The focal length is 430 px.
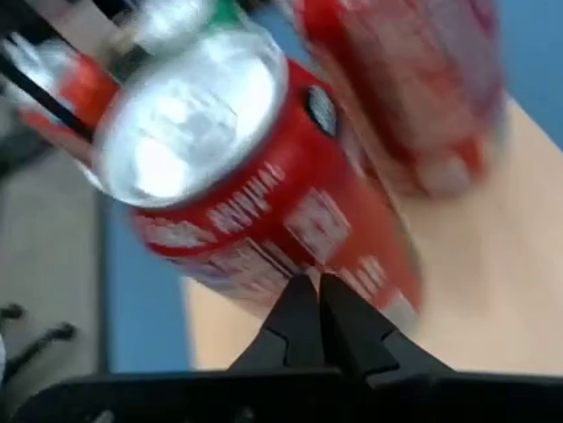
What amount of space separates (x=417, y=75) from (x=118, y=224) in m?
0.30

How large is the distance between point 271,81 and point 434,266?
115 millimetres

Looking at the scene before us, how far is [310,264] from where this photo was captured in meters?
0.12

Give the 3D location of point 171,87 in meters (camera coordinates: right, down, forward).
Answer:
(-0.030, -0.034, 0.120)

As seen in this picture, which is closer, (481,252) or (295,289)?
(295,289)

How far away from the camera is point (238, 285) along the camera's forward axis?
120mm

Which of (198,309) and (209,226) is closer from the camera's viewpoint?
(209,226)

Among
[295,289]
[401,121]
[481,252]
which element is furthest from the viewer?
[481,252]

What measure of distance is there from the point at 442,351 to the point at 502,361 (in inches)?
0.81

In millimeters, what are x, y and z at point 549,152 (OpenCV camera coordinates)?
(114, -25, 184)

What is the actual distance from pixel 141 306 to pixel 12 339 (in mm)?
1641

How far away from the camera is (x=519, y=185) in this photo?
0.599ft

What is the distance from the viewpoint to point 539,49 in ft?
0.86

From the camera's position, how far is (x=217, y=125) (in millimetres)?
106

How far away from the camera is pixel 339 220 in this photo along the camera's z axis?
117 millimetres

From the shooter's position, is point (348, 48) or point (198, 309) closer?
point (348, 48)

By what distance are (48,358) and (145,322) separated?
1.43 metres

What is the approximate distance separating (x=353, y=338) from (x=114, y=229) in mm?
334

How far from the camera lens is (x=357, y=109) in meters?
0.15

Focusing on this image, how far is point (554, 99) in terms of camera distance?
243 millimetres

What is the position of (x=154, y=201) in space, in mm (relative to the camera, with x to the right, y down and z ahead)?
(-30, -2, 102)

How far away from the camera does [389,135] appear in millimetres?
159

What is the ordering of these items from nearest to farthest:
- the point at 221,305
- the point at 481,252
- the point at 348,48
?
the point at 348,48 → the point at 481,252 → the point at 221,305
